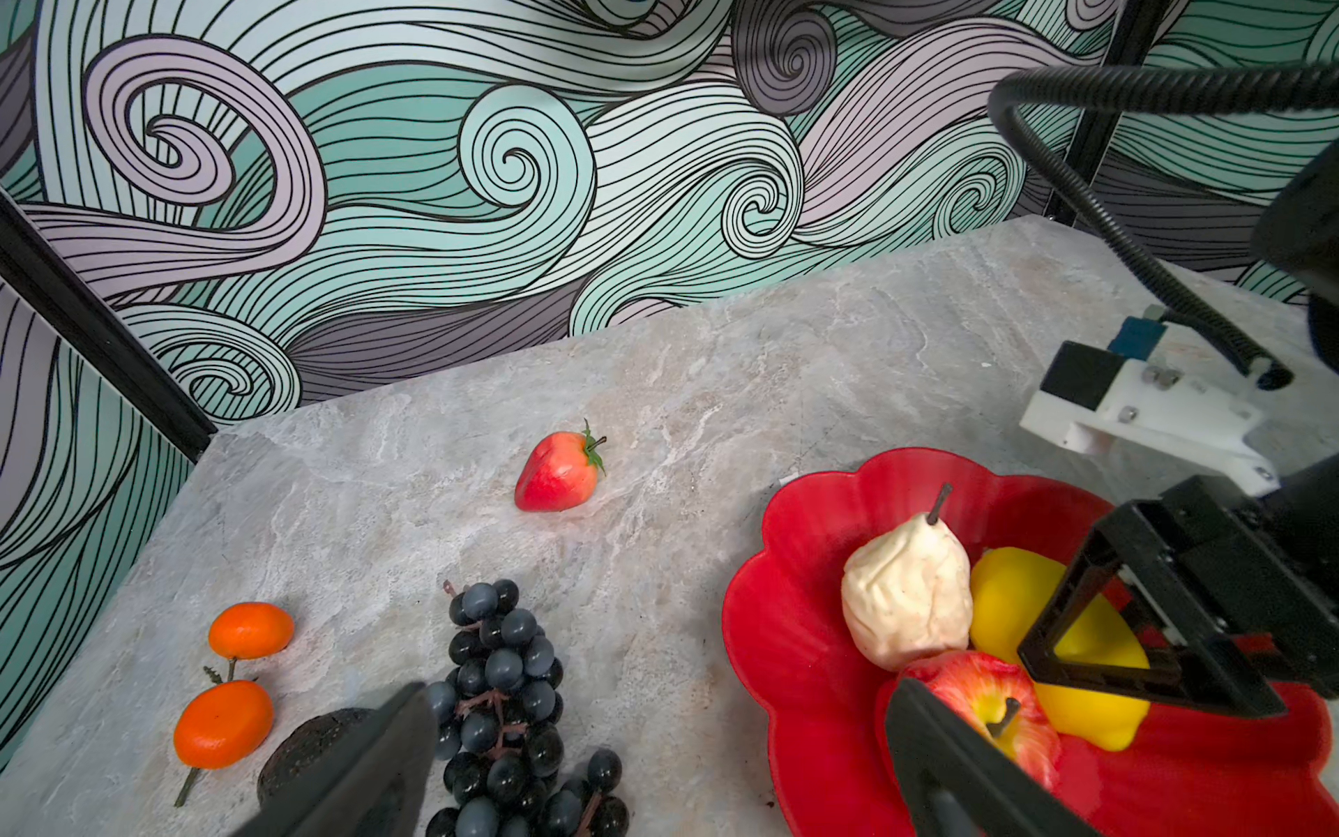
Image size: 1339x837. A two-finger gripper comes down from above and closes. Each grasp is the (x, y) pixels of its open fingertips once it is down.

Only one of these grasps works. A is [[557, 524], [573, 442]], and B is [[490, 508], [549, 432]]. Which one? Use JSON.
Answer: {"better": "A", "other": "misses"}

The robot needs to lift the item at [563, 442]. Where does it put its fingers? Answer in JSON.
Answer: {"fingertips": [[545, 520], [612, 446]]}

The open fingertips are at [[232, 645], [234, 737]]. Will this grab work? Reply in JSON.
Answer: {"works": false, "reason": "finger_hits_object"}

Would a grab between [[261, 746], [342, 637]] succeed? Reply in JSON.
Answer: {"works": false, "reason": "finger_hits_object"}

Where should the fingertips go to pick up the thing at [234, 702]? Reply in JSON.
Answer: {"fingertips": [[191, 796], [287, 676]]}

